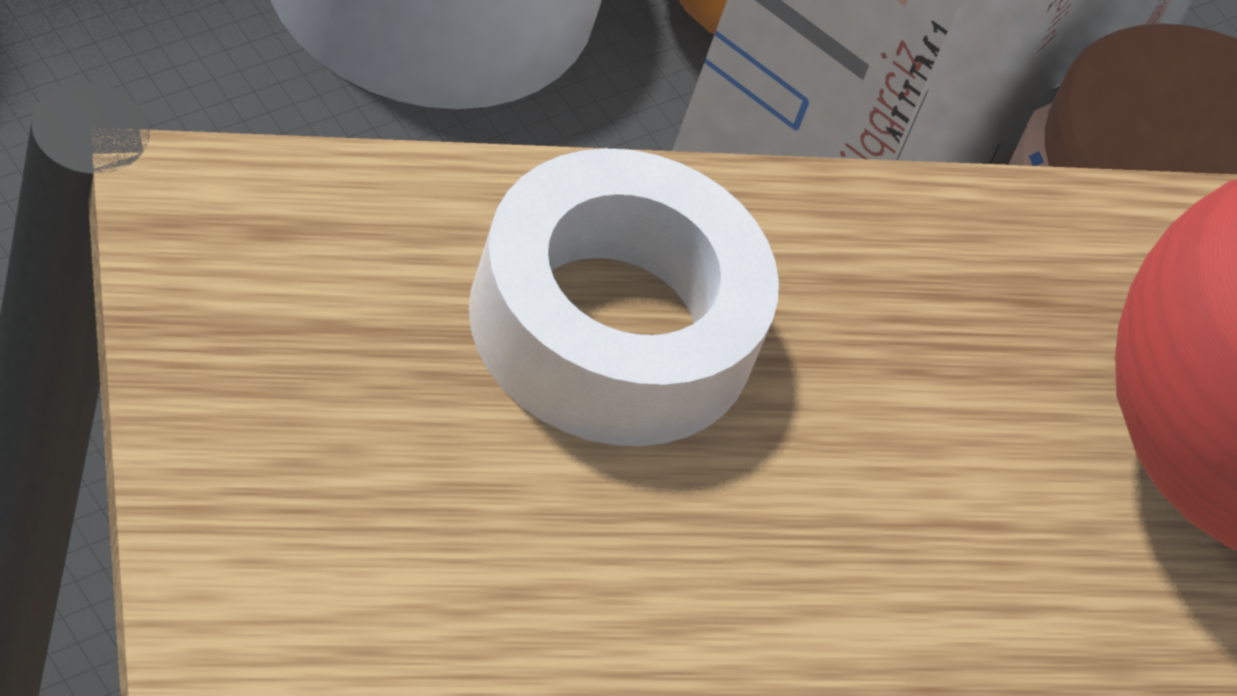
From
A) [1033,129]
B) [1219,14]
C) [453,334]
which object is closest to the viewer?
[453,334]

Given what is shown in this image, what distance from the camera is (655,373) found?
26.81 inches

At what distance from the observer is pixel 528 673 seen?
660 millimetres

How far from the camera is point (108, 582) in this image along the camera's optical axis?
95.6cm

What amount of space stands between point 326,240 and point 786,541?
10.1 cm

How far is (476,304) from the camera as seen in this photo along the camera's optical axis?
27.47 inches

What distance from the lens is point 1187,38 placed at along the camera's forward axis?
95.4cm

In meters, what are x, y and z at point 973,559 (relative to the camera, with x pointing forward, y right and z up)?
(0.696, 0.064, -0.038)

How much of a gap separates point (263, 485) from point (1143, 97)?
33.8cm

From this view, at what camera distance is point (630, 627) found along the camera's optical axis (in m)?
0.671

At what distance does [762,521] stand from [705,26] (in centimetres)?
41.9

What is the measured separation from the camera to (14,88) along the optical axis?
3.424ft

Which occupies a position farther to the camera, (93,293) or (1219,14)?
(1219,14)

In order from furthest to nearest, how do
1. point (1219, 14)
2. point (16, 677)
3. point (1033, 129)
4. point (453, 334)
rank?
1. point (1219, 14)
2. point (1033, 129)
3. point (16, 677)
4. point (453, 334)

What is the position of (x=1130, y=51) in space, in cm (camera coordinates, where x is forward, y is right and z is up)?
(94.7, 12.5, 7.3)

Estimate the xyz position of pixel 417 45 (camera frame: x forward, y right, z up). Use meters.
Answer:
(1.053, -0.055, 0.082)

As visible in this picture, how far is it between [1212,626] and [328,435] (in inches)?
6.43

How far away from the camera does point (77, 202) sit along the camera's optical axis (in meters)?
0.711

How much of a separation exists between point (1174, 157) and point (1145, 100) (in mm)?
18

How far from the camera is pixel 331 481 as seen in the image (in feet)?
2.215

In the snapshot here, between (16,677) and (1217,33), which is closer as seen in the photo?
(16,677)

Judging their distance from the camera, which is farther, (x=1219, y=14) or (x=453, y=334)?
(x=1219, y=14)

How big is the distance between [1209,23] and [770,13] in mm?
303
